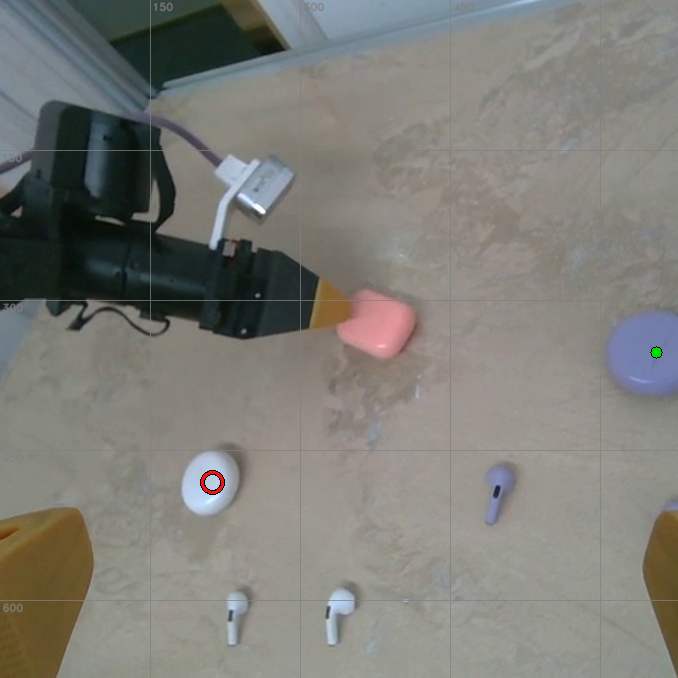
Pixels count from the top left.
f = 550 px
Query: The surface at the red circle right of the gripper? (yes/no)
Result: No.
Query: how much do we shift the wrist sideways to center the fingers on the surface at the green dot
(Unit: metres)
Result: Right: 0.157 metres.
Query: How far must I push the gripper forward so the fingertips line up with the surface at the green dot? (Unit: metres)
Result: 0.199 metres.
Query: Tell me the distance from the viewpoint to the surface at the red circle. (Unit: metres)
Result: 0.419 metres.
